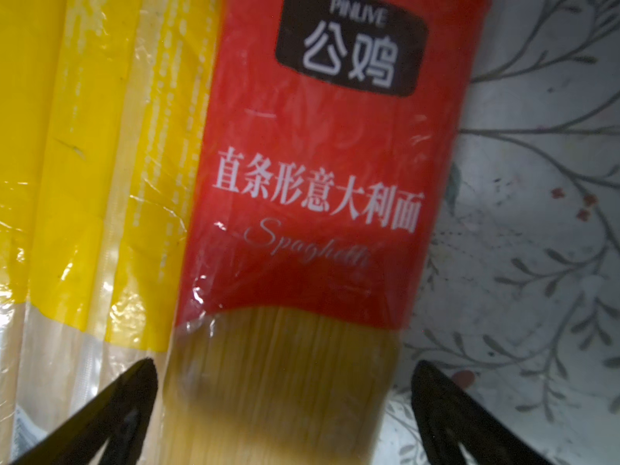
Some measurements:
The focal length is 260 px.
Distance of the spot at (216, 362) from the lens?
8.3 centimetres

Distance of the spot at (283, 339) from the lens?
8.3 centimetres

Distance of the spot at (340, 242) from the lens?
7.8 centimetres

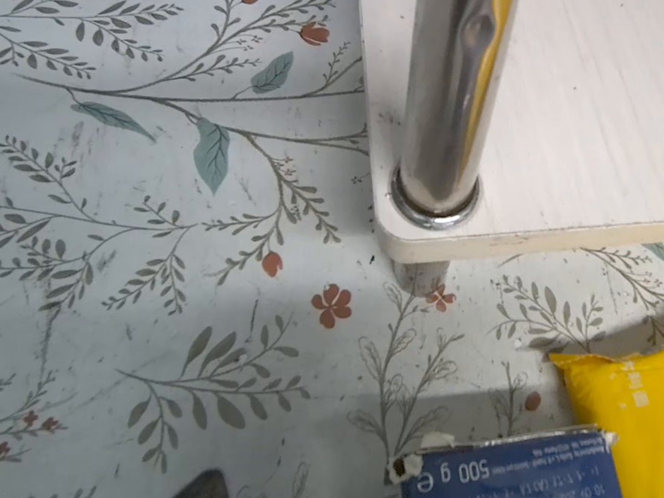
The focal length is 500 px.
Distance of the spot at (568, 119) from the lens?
17.6 centimetres

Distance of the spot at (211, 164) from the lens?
25.4 centimetres

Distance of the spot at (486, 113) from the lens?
12.4 centimetres

